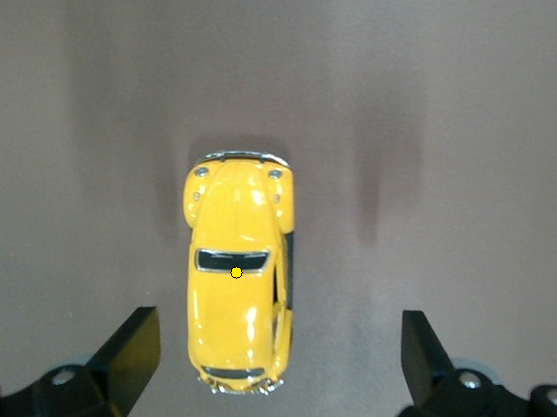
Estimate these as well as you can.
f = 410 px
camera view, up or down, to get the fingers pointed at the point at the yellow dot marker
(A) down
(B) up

B

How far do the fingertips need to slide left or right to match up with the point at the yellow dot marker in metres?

0.017m to the left.

